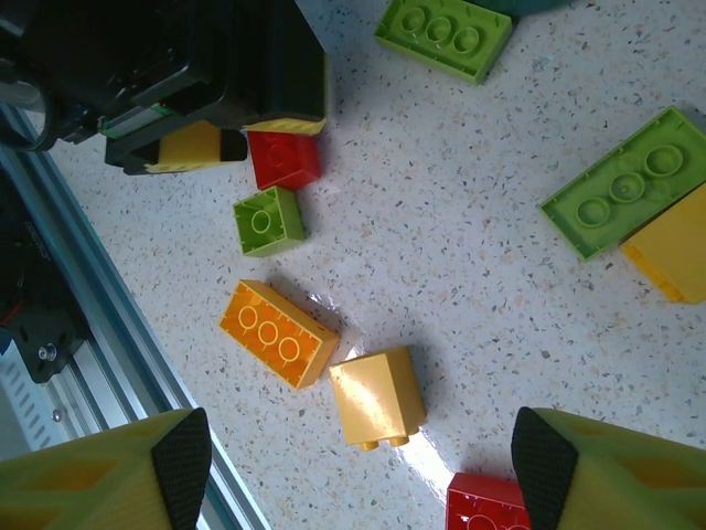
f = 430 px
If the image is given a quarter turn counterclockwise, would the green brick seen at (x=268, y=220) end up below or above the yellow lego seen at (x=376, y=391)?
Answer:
Below
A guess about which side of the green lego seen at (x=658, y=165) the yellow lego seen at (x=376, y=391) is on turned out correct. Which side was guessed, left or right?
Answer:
Left
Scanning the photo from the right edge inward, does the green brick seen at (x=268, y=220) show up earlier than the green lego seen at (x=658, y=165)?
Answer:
No
